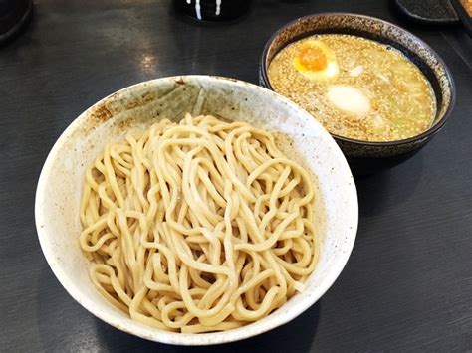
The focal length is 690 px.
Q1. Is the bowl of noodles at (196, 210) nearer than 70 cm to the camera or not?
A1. yes

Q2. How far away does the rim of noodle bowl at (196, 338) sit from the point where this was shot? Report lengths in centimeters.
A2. 39.2

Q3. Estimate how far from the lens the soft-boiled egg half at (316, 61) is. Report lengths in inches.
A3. 23.4

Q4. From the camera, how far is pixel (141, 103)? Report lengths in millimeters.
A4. 505

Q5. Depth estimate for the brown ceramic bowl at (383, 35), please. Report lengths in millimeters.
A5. 606

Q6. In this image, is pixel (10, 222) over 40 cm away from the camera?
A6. yes

